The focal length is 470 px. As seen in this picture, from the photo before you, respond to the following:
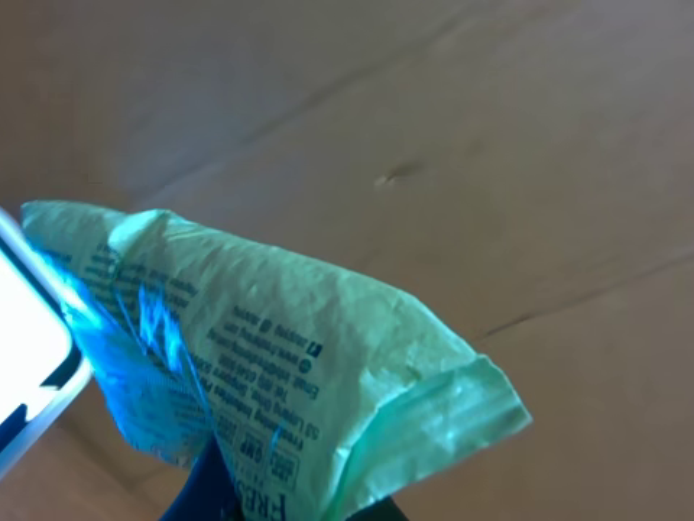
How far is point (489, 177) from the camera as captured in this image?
0.218m

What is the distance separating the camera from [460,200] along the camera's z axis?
223mm

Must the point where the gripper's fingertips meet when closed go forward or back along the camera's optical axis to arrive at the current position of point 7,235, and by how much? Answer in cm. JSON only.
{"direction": "forward", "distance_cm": 6.0}

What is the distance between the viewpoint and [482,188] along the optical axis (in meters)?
0.221

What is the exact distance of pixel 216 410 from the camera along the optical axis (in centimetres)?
7.2

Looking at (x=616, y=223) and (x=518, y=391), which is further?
(x=518, y=391)

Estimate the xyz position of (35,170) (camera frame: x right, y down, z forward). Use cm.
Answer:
(-14.6, -4.2, 20.5)

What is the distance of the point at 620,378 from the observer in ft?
0.887

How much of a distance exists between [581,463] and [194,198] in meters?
0.275

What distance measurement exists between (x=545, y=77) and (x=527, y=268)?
8.8 cm

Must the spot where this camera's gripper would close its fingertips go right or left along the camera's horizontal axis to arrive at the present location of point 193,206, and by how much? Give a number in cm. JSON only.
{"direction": "left", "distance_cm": 6.4}

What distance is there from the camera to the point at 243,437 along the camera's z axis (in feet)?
0.224

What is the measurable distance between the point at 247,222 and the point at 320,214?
0.114 ft

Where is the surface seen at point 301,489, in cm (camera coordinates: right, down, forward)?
(-0.6, 3.0, 6.0)

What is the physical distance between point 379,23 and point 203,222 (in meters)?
0.117

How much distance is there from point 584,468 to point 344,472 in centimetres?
29.3

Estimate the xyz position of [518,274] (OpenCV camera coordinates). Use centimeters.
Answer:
(8.3, 0.7, 24.0)

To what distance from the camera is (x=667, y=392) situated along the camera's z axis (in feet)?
0.903

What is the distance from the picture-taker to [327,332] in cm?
7.2

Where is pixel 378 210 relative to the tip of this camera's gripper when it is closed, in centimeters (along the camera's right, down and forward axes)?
(2.4, -5.8, 12.8)

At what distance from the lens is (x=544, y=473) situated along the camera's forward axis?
302 millimetres

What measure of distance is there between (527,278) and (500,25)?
0.117m

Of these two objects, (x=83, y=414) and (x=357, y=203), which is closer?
(x=357, y=203)

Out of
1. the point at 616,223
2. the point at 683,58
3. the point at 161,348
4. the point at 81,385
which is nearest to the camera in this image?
the point at 161,348

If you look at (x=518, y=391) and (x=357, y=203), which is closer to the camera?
(x=357, y=203)

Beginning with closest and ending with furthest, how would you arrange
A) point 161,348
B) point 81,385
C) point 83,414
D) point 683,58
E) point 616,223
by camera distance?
point 161,348
point 81,385
point 683,58
point 616,223
point 83,414

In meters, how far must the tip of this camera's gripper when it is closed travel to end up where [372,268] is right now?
0.146
